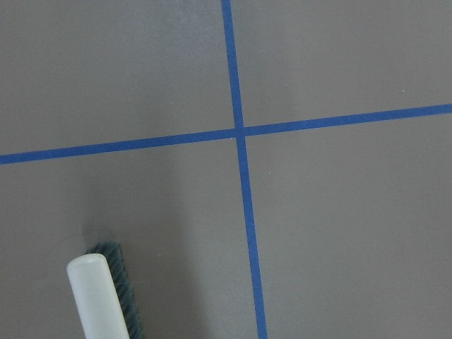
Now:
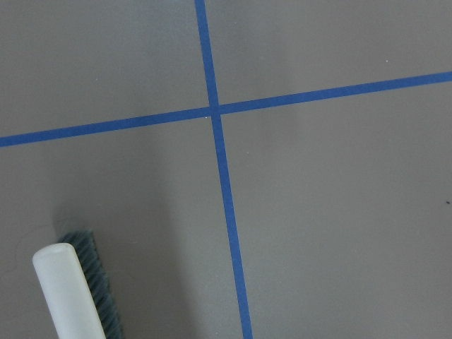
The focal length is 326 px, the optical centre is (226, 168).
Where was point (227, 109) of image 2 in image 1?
[251, 131]
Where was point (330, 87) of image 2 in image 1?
[349, 113]
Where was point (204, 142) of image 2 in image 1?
[228, 162]
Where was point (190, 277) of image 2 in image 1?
[210, 290]
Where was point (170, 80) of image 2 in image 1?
[199, 103]
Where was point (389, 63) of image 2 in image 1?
[405, 93]
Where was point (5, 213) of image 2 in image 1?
[38, 223]
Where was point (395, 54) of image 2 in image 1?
[411, 85]
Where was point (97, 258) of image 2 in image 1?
[124, 269]
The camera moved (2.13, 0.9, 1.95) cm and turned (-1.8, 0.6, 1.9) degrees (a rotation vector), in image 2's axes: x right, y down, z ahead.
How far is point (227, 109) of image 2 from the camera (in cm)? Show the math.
Match in image 1: (251, 131)
Lens distortion: small
Without the rotation = (251, 131) rotated by (1.8, -0.6, -1.9) degrees = (246, 120)
Parallax in x = 246 - 227 = 19 px
Pixels from centre = 246 - 226 = 20 px
Depth = (focal length * move right - pixels from centre * move ahead) / parallax = (326 * 2.13 - 20 * 1.95) / 19 = (694.38 - 39) / 19 = 655.38 / 19 = 34.5 cm
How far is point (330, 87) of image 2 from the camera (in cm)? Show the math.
Match in image 1: (349, 113)
Lens distortion: small
Without the rotation = (349, 113) rotated by (1.8, -0.6, -1.9) degrees = (344, 99)
Parallax in x = 344 - 330 = 14 px
Pixels from centre = 344 - 226 = 118 px
Depth = (focal length * move right - pixels from centre * move ahead) / parallax = (326 * 2.13 - 118 * 1.95) / 14 = (694.38 - 230.1) / 14 = 464.28 / 14 = 33.2 cm
